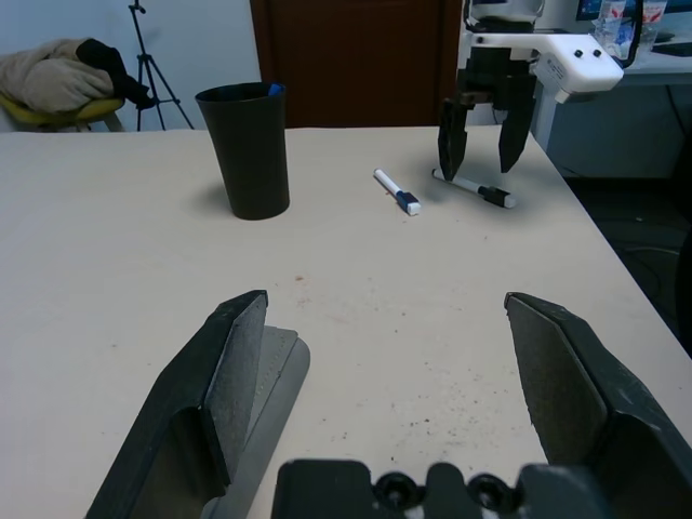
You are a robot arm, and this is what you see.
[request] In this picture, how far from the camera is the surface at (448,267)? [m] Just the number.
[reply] 0.325
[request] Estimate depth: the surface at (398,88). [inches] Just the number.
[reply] 76.1
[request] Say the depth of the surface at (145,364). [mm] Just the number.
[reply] 257
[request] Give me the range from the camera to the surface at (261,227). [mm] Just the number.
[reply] 398
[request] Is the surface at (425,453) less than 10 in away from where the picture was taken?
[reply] Yep
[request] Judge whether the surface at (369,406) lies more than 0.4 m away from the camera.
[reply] Nope
